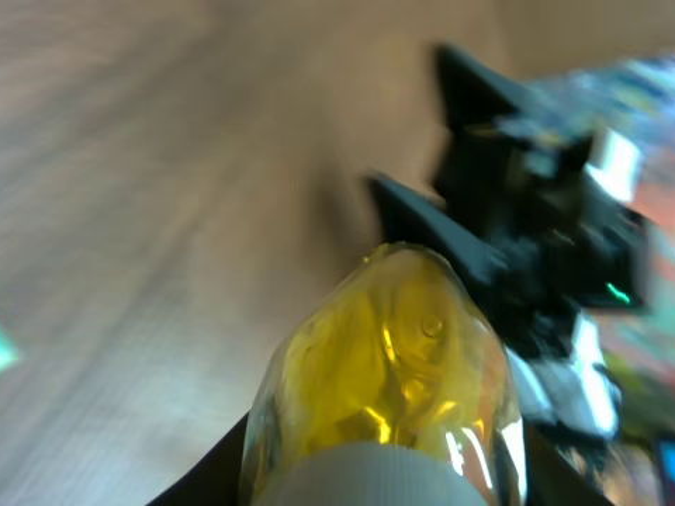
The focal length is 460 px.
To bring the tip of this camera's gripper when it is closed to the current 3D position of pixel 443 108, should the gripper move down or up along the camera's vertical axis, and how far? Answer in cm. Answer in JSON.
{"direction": "up", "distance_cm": 13.6}

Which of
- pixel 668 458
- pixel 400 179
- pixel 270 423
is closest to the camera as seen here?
pixel 270 423

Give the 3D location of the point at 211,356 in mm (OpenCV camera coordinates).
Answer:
(-101, 84, 382)

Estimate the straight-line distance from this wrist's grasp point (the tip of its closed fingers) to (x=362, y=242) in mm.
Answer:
422

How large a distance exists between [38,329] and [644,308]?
1.291 ft

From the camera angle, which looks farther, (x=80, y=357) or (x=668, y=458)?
(x=668, y=458)

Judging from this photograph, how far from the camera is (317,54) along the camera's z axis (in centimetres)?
45.7

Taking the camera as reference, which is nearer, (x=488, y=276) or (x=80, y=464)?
(x=488, y=276)

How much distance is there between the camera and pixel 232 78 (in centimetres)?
38.9

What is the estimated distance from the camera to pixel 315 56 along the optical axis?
1.495 feet

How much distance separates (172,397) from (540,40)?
2.556 ft

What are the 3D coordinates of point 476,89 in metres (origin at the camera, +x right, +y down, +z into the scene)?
(0.091, -0.107, 0.292)

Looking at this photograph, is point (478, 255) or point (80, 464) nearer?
point (478, 255)

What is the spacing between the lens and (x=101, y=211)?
1.050 feet

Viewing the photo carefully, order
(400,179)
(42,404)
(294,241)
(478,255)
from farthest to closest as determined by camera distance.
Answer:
(400,179) > (294,241) > (42,404) > (478,255)

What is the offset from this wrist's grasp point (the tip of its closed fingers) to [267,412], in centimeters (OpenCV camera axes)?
(-2.0, -0.5, -1.2)

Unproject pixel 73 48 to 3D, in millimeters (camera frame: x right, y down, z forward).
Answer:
(-167, -130, 306)

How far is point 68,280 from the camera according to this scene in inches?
12.08

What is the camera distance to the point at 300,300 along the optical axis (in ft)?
1.48

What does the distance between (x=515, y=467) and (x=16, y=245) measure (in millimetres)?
310

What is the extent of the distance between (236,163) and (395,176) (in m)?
0.22

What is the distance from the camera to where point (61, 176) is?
0.30m

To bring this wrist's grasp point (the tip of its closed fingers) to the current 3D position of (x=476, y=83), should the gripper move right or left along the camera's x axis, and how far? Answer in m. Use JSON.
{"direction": "right", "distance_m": 0.082}

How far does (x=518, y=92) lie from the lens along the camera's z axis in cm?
29.2

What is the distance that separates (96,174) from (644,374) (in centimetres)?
150.3

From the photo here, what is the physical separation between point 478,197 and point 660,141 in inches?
27.98

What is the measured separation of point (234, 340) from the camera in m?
0.40
